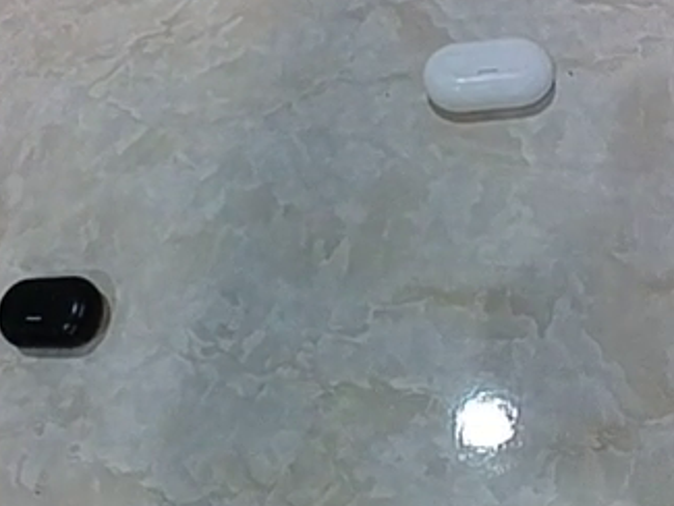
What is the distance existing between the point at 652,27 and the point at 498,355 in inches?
8.15

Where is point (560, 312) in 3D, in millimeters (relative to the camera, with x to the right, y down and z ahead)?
(101, 26, 306)

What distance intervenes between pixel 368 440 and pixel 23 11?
434 mm

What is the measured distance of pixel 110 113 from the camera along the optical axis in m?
0.428

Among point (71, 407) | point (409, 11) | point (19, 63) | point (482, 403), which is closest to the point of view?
point (482, 403)

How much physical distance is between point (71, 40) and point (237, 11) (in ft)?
0.434

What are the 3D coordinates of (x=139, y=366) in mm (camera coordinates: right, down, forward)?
(-101, 57, 349)

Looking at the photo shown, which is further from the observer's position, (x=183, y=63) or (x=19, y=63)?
(x=19, y=63)

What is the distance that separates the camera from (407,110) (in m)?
0.371

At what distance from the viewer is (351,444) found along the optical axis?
0.306 meters

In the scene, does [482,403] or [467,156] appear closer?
[482,403]

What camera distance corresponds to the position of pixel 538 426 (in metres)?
0.288

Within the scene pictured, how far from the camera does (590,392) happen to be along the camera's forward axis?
28.8 cm

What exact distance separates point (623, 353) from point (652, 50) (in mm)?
172

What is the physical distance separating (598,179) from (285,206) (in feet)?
0.521

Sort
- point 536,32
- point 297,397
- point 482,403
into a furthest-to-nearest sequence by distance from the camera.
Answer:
point 536,32
point 297,397
point 482,403

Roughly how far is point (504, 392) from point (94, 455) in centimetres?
20.4

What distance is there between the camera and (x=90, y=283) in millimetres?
359

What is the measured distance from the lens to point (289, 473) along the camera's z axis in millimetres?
307

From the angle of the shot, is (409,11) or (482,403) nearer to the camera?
(482,403)

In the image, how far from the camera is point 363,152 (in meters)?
0.367

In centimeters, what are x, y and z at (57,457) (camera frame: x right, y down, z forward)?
(-14.7, 10.6, 34.0)

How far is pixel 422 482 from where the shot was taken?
29.1 cm
